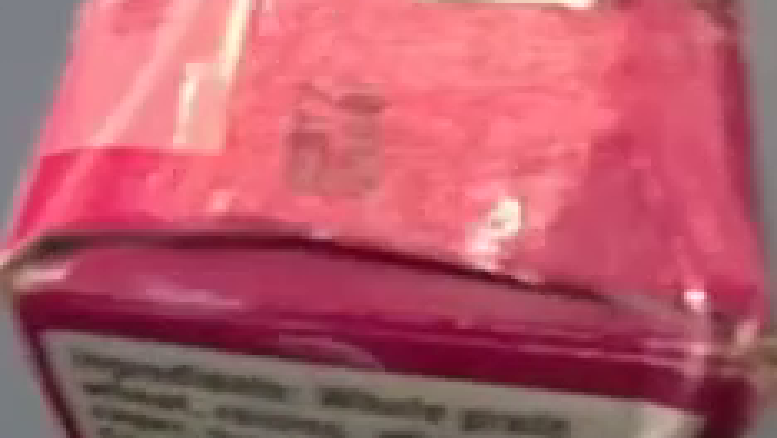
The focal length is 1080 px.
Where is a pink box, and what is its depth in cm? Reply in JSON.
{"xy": [376, 263], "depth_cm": 6.1}
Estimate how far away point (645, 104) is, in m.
0.063
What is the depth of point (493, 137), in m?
0.063
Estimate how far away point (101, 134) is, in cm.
6.7
